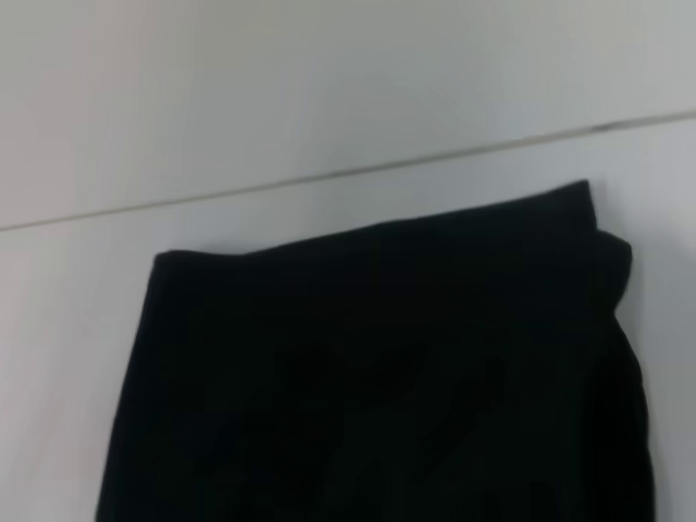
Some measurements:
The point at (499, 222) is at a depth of 12.3 inches.
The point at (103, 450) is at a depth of 14.7 inches.
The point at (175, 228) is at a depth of 16.7 inches.
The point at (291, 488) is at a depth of 12.0 inches.
